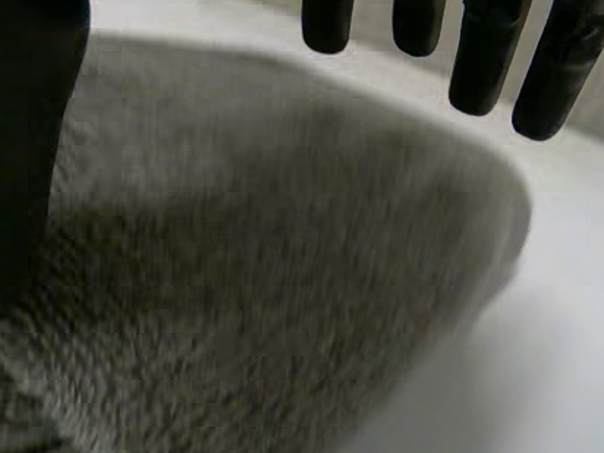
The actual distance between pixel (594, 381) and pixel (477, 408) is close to 5cm.
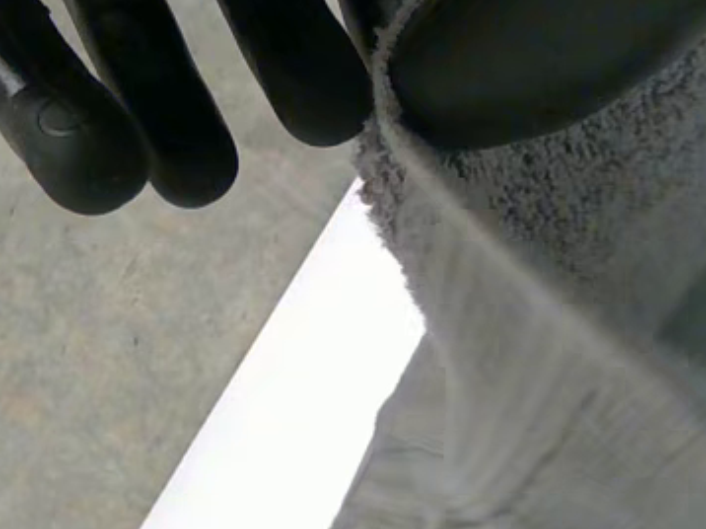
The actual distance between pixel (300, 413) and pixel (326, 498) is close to 11cm.
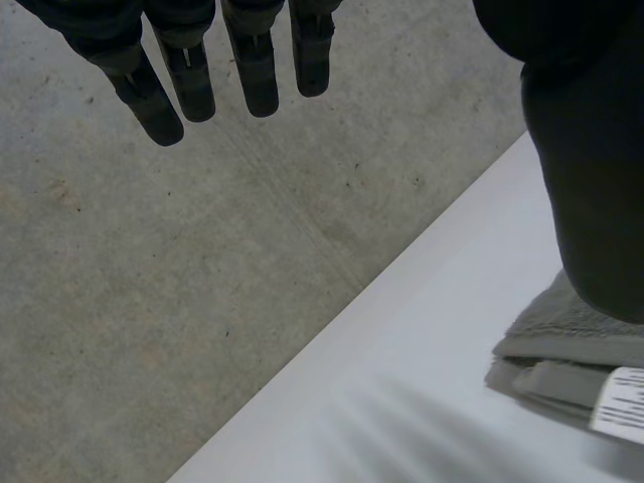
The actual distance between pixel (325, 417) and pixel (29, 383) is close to 41cm.
